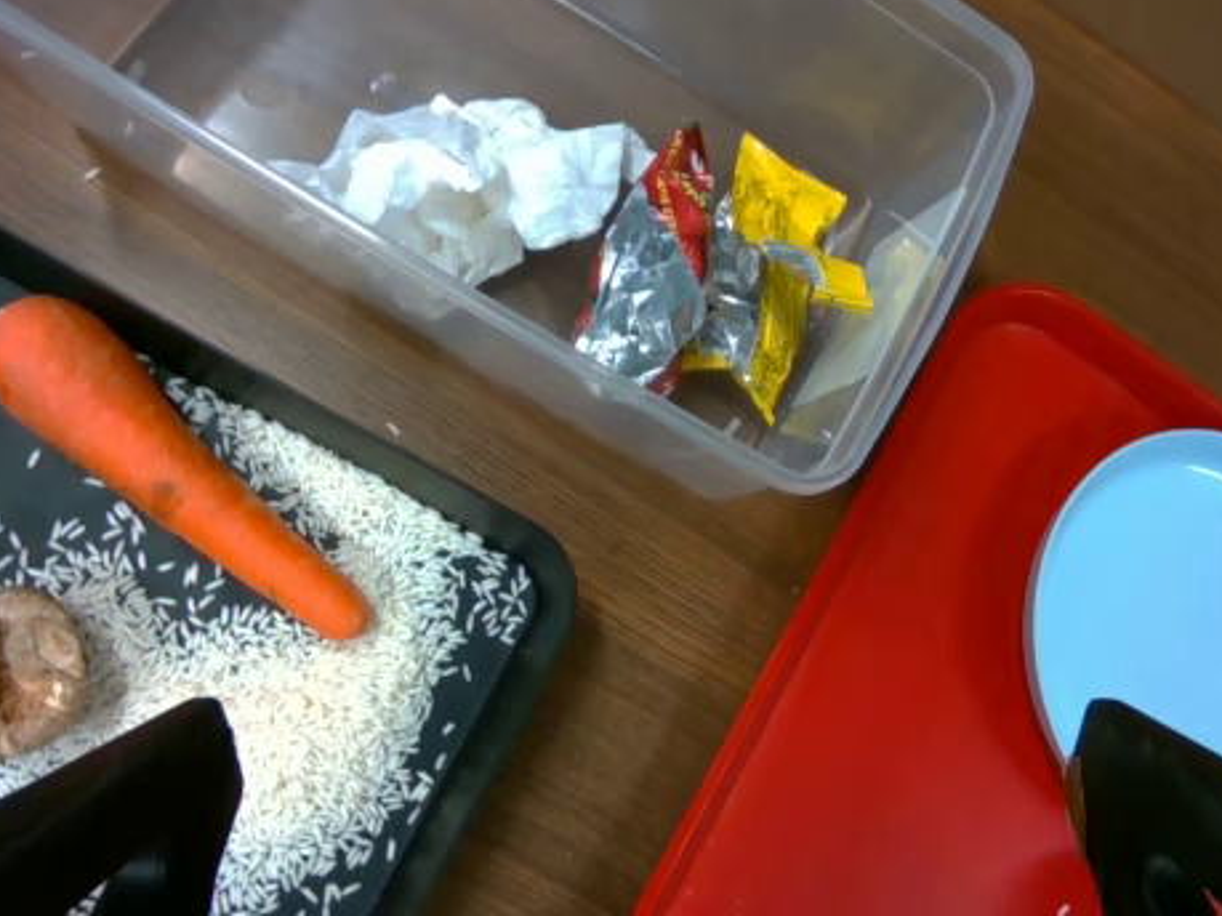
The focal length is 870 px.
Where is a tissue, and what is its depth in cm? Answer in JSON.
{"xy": [480, 185], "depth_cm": 28.9}
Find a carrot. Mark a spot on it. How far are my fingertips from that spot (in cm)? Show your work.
Where the fingertips would meet: at (652, 743), depth ~ 9.5 cm
Carrot: at (70, 384), depth ~ 26.4 cm
Ahead = object depth - fingertip depth = 26.4 - 9.5 = 16.9 cm
Right of the fingertips ~ -18.1 cm
Down from the fingertips ~ -5.0 cm
Straight-line distance = sqrt(ahead**2 + right**2 + down**2) = sqrt(16.9**2 + (-18.1)**2 + (-5.0)**2) = 25.3 cm
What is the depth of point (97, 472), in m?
0.27
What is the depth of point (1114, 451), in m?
0.38
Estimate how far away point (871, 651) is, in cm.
33.8
